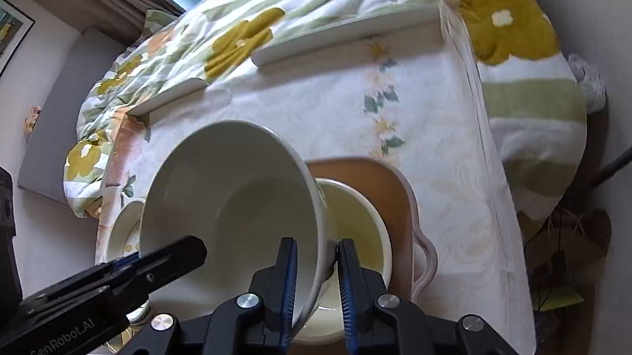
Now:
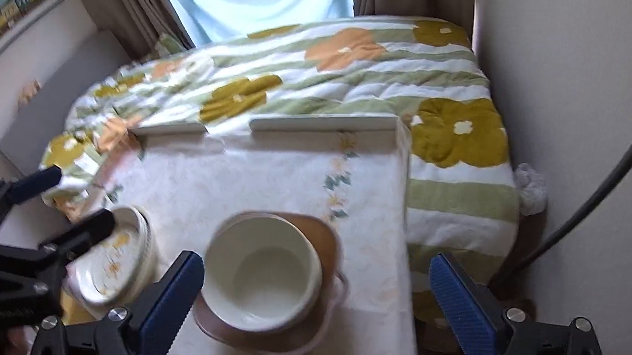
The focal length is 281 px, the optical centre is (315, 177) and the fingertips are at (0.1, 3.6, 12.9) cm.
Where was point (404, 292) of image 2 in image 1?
[507, 243]
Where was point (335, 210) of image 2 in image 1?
[386, 139]
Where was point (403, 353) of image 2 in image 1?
[513, 330]
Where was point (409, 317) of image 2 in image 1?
[520, 279]
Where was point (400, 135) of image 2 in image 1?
[449, 22]
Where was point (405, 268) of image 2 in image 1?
[506, 207]
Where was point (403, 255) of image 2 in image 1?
[498, 188]
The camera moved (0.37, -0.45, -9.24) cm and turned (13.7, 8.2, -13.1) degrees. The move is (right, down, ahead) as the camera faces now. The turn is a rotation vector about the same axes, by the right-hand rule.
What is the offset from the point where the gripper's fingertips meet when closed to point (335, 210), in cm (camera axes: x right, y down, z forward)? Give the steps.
Match in image 1: (386, 139)
Lens distortion: small
Corrected for the turn = (386, 139) rotated by (-13.7, -8.2, 13.1) degrees = (344, 218)
Disparity in x = 344 - 335 = 9 px, too small to triangulate
Depth by eye ≈ 34.5 cm
Right of the camera ≈ 2.4 cm
Down from the camera ≈ 4.2 cm
Offset = (right, down, depth) - fingertips = (2.4, 4.2, 34.5) - (0.1, 3.6, 12.9) = (2.3, 0.6, 21.6) cm
If I closed now, would that point be between the fingertips? no
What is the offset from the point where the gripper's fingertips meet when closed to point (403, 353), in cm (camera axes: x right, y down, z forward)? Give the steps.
Match in image 1: (513, 330)
Lens distortion: too large to triangulate
Depth by eye ≈ 19.8 cm
Right of the camera ≈ 7.5 cm
Down from the camera ≈ 15.2 cm
Offset = (right, down, depth) - fingertips = (7.5, 15.2, 19.8) - (0.1, 3.6, 12.9) = (7.4, 11.6, 6.9) cm
If I closed now, would that point be between the fingertips? no
